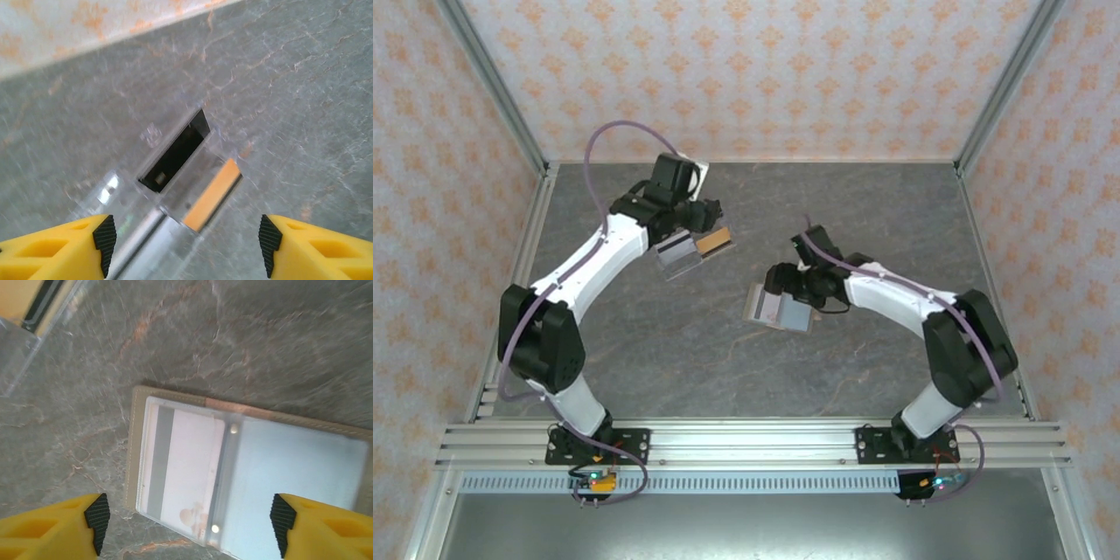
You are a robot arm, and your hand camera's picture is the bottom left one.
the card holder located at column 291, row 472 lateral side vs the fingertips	right
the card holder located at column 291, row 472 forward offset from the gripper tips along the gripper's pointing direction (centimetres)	3
